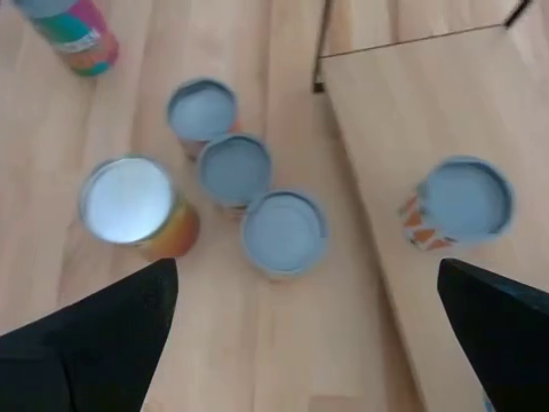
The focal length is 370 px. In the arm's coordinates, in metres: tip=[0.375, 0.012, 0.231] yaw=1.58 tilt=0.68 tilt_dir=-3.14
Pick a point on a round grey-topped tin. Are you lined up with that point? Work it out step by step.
Round grey-topped tin: at (285, 230)
Spot straight below the gripper: (288, 313)
Error right in the image: about -0.005 m
Error up in the image: about 0.056 m
Image right, in the arm's axes = (cos(yaw), sin(yaw)) = (cos(1.58), sin(1.58)) = (-0.009, 1.000)
Image up, in the arm's axes = (-sin(yaw), cos(yaw)) = (-1.000, -0.009)
Move = error right * image right + error up * image up = -0.005 * (-0.009, 1.000) + 0.056 * (-1.000, -0.009) = (-0.056, -0.006) m
Target = tip + move = (0.375, 0.012) + (-0.056, -0.006) = (0.319, 0.006) m
Length of the move = sqrt((-0.056)^2 + (-0.006)^2) = 0.056 m
Lined up (within 0.02 m)? 0.056 >= 0.02, so no
